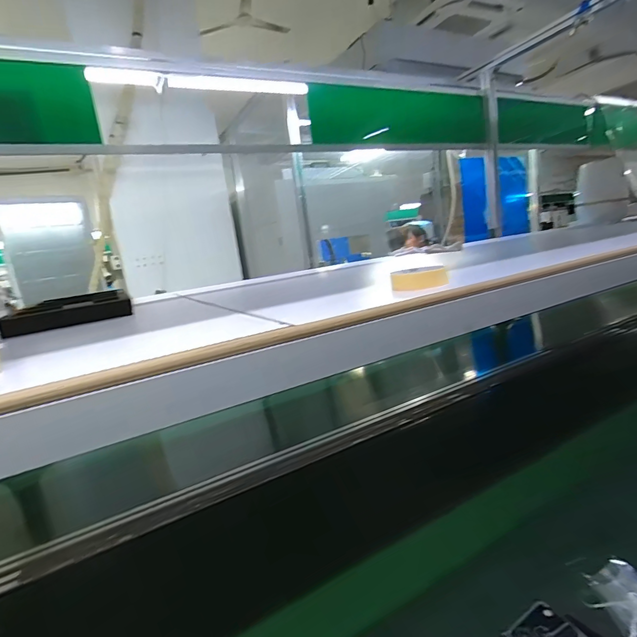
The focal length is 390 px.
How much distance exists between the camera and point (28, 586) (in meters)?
0.655

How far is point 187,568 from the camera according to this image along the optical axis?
762mm

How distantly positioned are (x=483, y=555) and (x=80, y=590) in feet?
2.265

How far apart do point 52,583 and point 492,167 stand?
6.696ft

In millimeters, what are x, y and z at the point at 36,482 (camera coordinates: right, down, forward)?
(-805, 468, 1124)

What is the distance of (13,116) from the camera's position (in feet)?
3.774

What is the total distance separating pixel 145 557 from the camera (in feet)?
2.460

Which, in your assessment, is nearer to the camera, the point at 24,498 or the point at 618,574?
the point at 618,574

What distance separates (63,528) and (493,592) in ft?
3.800

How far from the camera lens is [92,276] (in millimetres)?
2545

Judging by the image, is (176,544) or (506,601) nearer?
(506,601)

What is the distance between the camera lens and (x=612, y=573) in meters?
0.550

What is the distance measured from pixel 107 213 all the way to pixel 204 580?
7.278ft

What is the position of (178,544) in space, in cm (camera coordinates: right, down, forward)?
(-27.5, 44.2, 77.3)

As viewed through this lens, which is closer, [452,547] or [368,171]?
[452,547]

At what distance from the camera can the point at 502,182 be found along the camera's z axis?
2300 mm

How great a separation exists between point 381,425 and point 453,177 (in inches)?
59.84

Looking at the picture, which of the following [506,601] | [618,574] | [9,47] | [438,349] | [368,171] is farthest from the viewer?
[368,171]

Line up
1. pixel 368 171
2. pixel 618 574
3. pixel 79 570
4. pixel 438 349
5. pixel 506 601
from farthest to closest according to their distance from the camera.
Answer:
pixel 368 171, pixel 438 349, pixel 79 570, pixel 506 601, pixel 618 574

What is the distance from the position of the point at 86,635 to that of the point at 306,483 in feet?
1.439

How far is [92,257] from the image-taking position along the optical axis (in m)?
2.543

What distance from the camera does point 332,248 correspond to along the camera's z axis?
2.785 metres

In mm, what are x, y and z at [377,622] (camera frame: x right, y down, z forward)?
(105, 540, 701)
